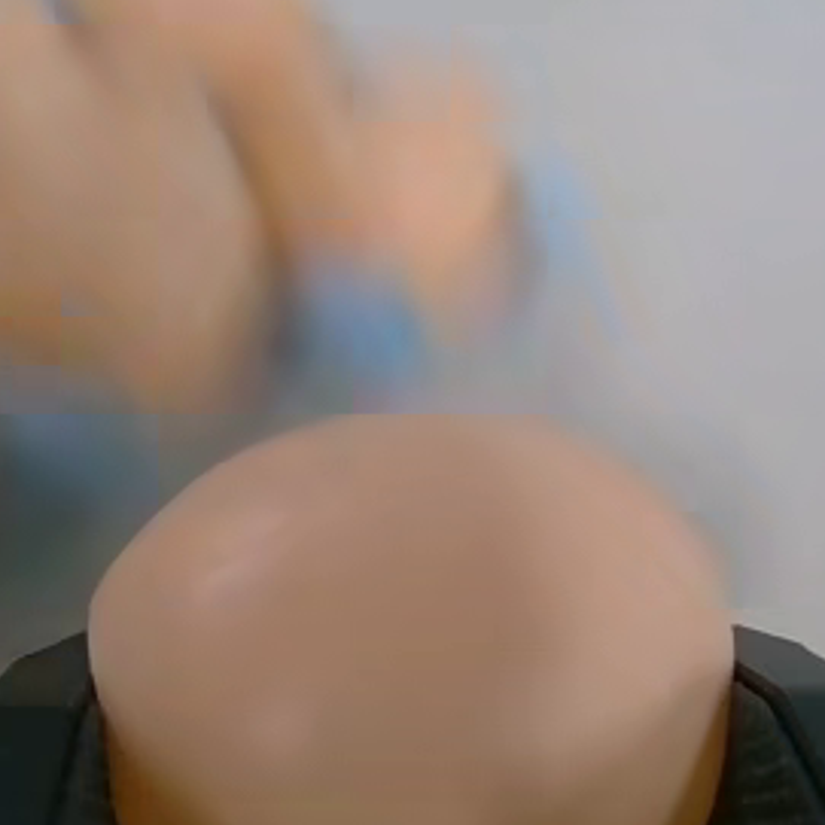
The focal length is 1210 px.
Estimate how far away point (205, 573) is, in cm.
8.1
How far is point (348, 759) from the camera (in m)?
0.075
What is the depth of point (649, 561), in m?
0.082
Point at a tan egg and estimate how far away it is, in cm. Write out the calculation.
Location: (409, 659)
Edge pixels: (98, 689), (726, 689)
Apparent size = 726 - 98 = 628 px
Real size ≈ 4.2 cm
Distance = focal length * real size / apparent size = 1210 * 4.2 / 628 = 8.1 cm
